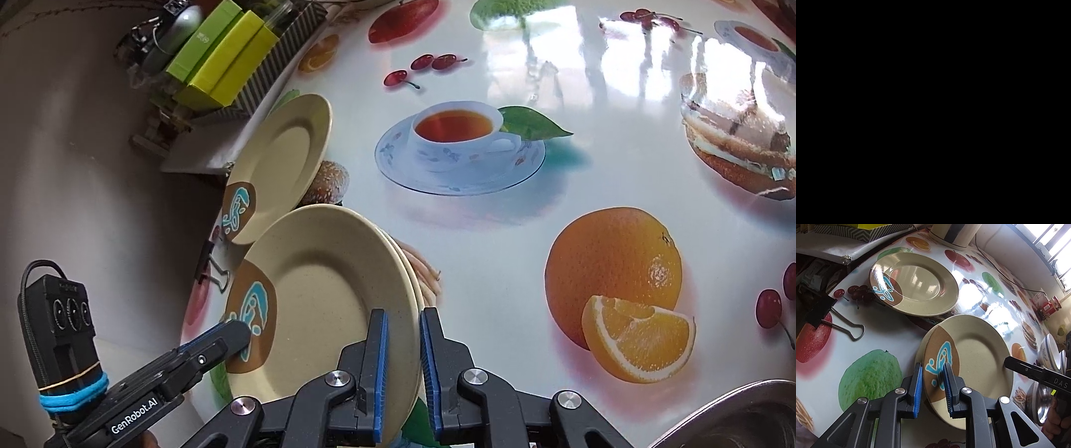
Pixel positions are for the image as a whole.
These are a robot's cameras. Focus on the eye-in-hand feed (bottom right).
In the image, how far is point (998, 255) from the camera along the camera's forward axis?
47.6cm

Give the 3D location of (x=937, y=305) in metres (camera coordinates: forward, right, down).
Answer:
(0.175, 0.006, -0.043)

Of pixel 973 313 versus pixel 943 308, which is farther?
pixel 973 313

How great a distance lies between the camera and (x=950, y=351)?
0.140m

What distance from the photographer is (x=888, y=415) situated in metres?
0.054

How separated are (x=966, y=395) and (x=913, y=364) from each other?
0.084 metres

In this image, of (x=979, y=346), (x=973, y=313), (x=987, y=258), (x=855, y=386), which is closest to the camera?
(x=855, y=386)

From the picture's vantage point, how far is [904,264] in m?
0.193

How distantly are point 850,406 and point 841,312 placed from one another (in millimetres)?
127

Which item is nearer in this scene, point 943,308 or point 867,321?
point 867,321

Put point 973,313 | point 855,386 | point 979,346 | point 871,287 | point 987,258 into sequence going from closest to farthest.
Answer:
point 855,386
point 871,287
point 979,346
point 973,313
point 987,258

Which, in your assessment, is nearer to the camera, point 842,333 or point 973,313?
point 842,333

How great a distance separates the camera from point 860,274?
0.163 metres

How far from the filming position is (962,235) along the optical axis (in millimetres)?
282

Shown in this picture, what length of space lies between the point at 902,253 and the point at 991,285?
0.247m

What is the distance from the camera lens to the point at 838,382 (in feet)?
0.328

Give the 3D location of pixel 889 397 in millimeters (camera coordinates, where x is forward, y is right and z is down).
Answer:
(69, -28, 39)

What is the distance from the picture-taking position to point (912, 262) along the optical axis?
20.1 cm

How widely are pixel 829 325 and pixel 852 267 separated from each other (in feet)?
0.635

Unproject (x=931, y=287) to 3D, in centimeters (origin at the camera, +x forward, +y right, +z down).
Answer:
(19.5, -0.3, -7.9)

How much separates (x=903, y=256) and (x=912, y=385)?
214 millimetres

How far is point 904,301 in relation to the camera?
16.0cm

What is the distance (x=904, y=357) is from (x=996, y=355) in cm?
13.1
